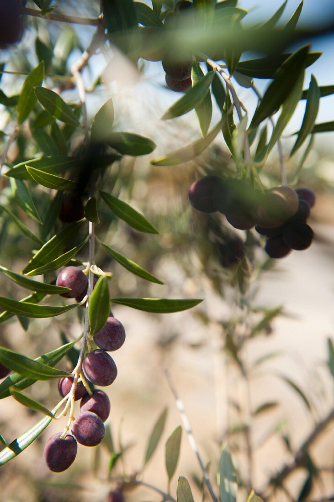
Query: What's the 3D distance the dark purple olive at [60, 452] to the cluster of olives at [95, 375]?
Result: about 4.1 cm
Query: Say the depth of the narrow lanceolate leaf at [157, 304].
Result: about 27.7 cm
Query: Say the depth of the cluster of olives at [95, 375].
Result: about 25.0 cm
